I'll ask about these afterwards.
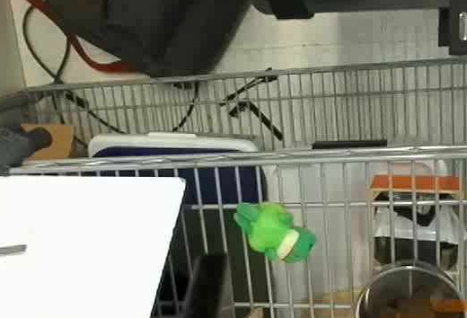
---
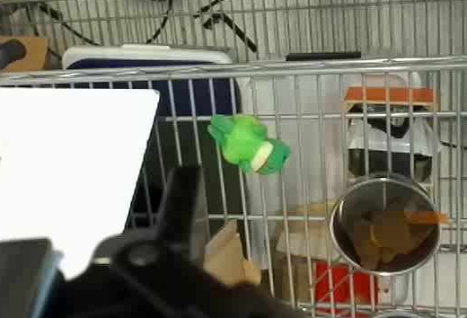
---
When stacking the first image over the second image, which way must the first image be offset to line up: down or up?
up
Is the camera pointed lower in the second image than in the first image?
yes
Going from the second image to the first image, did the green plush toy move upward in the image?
no
